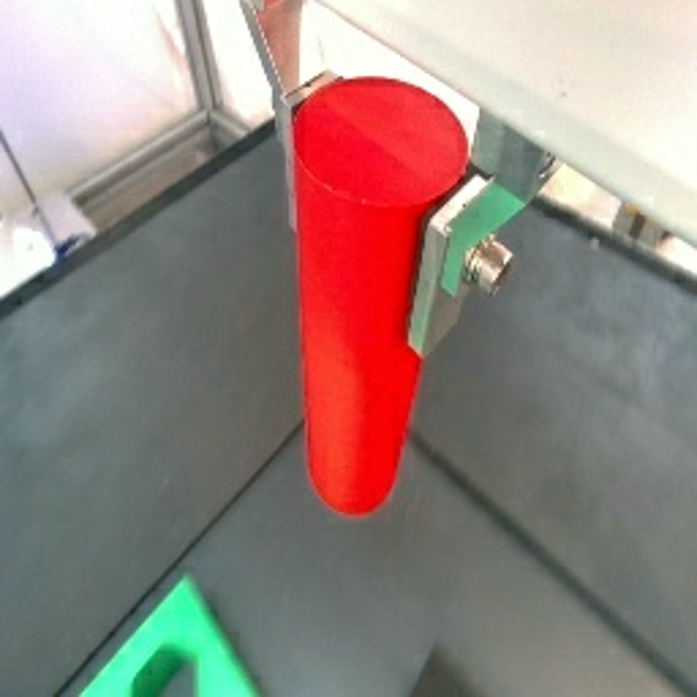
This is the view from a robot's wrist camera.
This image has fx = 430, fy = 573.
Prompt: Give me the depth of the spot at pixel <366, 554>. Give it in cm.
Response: Approximately 39.4 cm

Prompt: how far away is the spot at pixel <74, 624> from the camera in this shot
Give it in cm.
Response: Approximately 34.8 cm

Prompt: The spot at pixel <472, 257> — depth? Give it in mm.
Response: Approximately 107 mm

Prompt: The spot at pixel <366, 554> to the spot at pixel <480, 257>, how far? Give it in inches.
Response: Approximately 13.0 in

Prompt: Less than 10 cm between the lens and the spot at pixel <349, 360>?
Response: No

